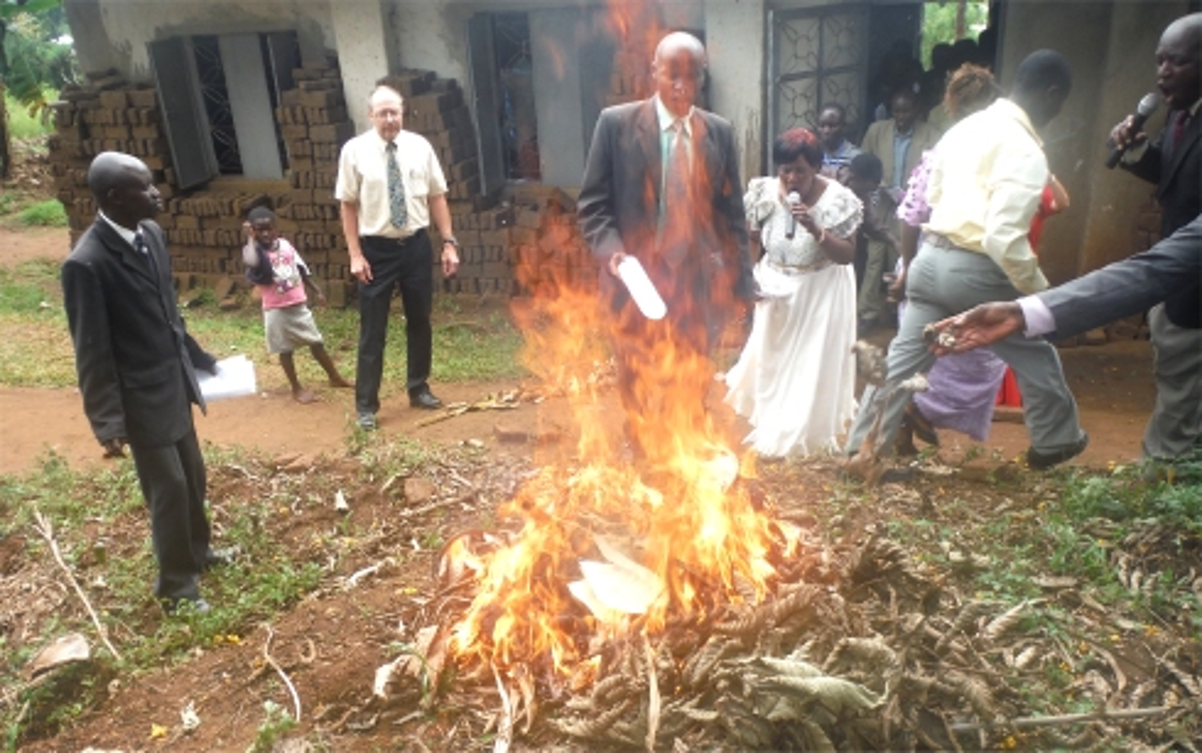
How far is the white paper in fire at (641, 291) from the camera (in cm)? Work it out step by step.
Edge pixels: (622, 258), (660, 319)
Real size ~ 33.2 cm
Size in the image = sqrt((660 - 622)**2 + (319 - 258)**2) = 72 px
Focal length ~ 940 px
Depth = focal length * real size / size in the image = 940 * 33.2 / 72 = 433.4 cm
